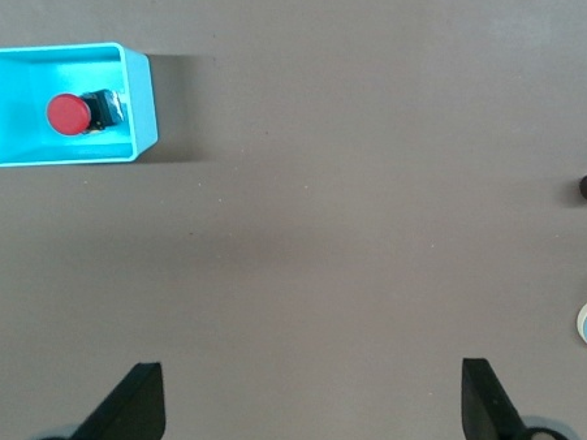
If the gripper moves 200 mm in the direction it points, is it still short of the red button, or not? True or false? true
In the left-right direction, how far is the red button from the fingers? 241 mm to the left
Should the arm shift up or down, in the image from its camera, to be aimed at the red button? up
